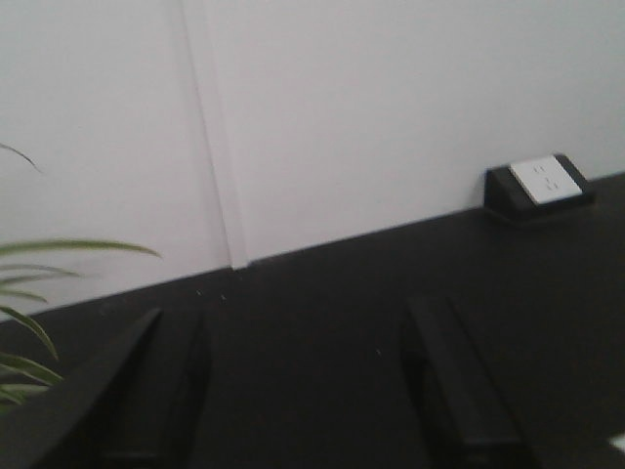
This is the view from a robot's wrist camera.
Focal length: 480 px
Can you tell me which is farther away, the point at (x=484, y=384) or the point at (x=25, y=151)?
point at (x=25, y=151)
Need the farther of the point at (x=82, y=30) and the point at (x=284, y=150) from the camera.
point at (x=284, y=150)
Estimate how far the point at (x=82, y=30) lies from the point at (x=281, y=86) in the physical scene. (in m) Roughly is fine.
0.26
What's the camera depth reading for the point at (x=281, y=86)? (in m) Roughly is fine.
0.67
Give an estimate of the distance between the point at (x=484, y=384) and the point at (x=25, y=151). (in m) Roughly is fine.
0.66
